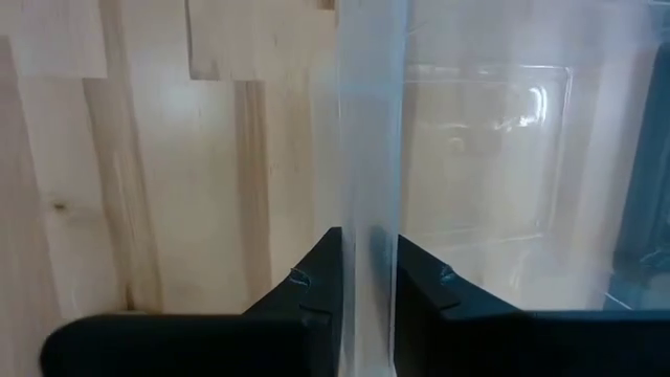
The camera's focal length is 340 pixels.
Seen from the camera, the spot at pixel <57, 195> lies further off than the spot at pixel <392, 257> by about 114 millimetres.
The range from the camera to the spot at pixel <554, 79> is 260 millimetres.
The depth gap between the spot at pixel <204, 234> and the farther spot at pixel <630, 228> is 89 millimetres.
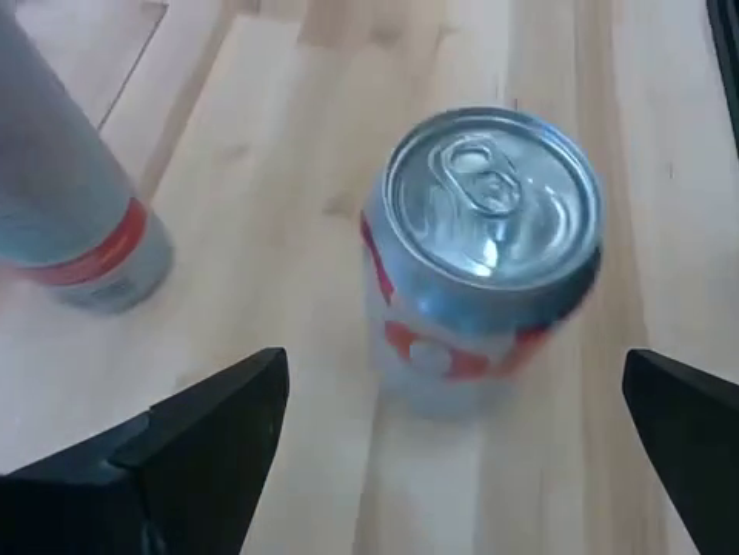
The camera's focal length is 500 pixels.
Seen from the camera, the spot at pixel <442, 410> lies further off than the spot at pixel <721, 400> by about 141 millimetres.
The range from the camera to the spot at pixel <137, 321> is 238 millimetres.
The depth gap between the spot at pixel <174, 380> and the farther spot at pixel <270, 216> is 37 millimetres.
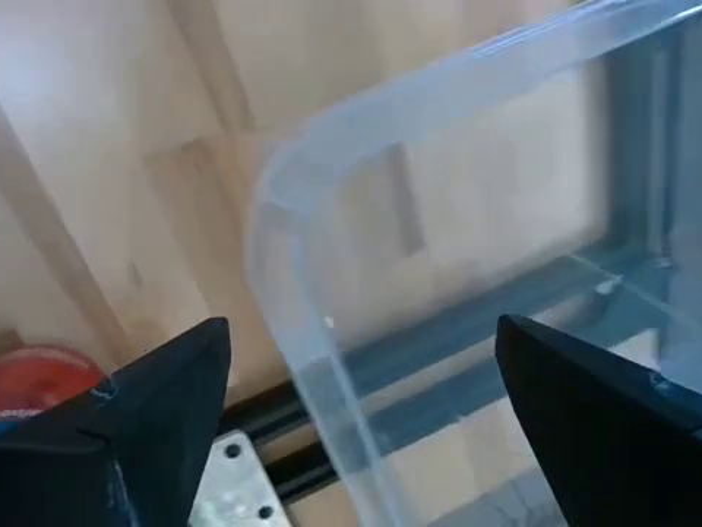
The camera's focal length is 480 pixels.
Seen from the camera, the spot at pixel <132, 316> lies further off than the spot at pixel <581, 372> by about 162 millimetres.
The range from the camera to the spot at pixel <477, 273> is 316 millimetres.
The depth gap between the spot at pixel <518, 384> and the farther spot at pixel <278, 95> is 131 millimetres.
